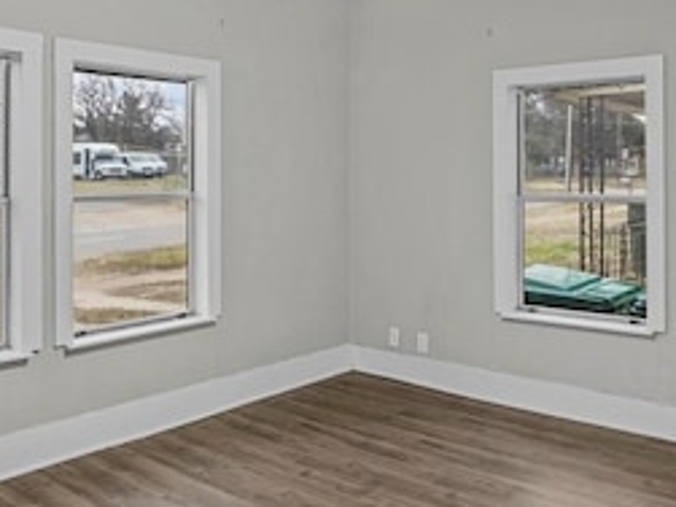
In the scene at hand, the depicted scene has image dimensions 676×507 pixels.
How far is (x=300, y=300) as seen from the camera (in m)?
5.33

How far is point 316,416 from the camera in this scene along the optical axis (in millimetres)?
4730

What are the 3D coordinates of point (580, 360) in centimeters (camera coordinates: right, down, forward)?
(141, 60, 458)

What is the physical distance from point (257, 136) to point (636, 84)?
2.31m

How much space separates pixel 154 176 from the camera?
15.0 ft

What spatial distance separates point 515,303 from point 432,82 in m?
1.52

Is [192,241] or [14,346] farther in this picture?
[192,241]

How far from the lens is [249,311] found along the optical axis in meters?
5.00

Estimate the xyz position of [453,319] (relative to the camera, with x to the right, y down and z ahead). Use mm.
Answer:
(760, 404, 5146)

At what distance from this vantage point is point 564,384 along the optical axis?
465cm

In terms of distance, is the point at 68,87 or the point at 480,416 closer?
the point at 68,87

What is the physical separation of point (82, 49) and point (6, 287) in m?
1.22

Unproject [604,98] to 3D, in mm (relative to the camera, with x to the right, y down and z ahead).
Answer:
(1569, -917, 4465)

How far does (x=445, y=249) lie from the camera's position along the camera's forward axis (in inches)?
203

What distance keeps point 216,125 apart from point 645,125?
8.08 feet

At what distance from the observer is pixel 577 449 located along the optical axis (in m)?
4.13

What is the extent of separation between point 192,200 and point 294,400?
54.6 inches

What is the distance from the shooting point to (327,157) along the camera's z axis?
5443 mm

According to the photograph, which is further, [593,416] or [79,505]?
[593,416]

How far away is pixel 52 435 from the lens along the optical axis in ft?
13.4

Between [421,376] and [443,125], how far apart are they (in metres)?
1.66
